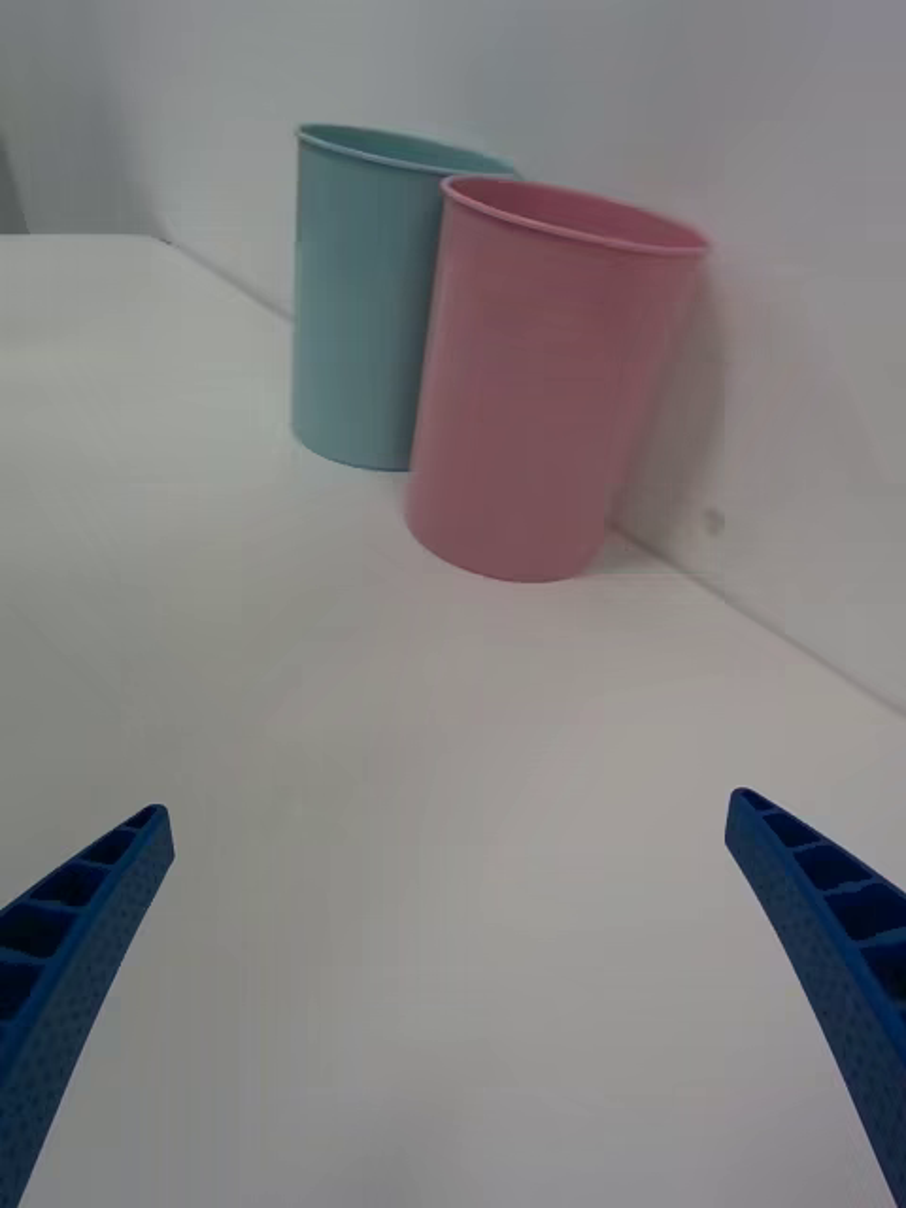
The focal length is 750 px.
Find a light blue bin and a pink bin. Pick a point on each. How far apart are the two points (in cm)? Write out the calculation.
Light blue bin: pixel (359, 304), depth ≈ 51.9 cm
Pink bin: pixel (540, 380), depth ≈ 42.9 cm
Gap in the image plane ≈ 14.1 cm
Depth gap = 51.9 - 42.9 = 9.0 cm
Straight-line distance = sqrt(gap in the image plane^2 + depth gap^2) = sqrt(14.1^2 + 9.0^2) = 16.7 cm
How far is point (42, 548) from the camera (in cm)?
45.4
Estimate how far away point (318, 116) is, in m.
0.707
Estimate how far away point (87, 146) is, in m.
1.094
